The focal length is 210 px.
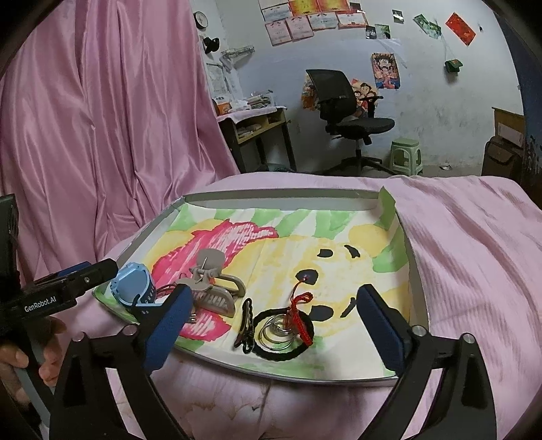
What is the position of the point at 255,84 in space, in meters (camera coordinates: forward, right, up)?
(1.686, -0.164, 1.410)

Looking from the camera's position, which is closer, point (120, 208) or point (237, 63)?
point (120, 208)

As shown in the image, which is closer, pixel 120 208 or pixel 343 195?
pixel 343 195

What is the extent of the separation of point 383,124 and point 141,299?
1.638m

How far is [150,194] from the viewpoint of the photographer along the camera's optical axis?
71.0cm

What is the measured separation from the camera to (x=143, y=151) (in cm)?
73.4

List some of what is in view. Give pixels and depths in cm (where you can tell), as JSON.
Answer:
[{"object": "dark slim hair clip", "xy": [245, 325], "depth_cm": 16.7}, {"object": "red woven cord", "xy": [299, 315]}, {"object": "shallow grey-rimmed tray", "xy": [414, 272], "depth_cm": 15.2}]

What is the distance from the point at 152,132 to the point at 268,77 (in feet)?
4.675

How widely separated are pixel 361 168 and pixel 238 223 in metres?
1.618

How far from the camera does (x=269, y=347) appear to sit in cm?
14.6

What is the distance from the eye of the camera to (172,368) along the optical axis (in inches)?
5.46

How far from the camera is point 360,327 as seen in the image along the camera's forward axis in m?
0.149

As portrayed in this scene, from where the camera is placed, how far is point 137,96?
643 millimetres

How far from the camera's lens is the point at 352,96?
56.04 inches

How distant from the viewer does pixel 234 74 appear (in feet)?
5.329

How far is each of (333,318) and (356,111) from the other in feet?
6.475

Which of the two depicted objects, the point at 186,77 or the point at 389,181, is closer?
the point at 389,181

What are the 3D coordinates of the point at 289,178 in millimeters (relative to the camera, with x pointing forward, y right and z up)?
(458, 38, 112)
